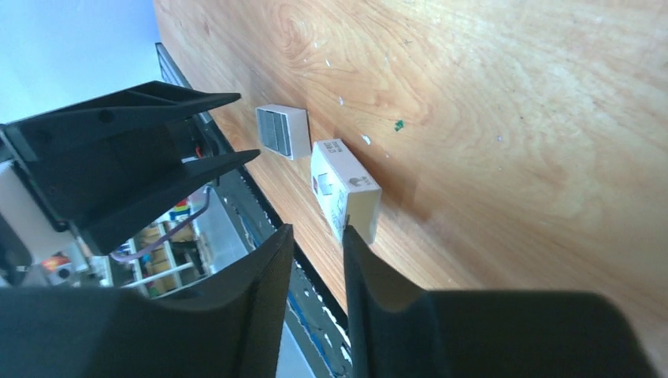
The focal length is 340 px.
### Okay, and how long is the small white box at (x=346, y=189)?
5.9 centimetres.

### What depth does the camera see the small white box at (x=346, y=189) at?
14.4 centimetres.

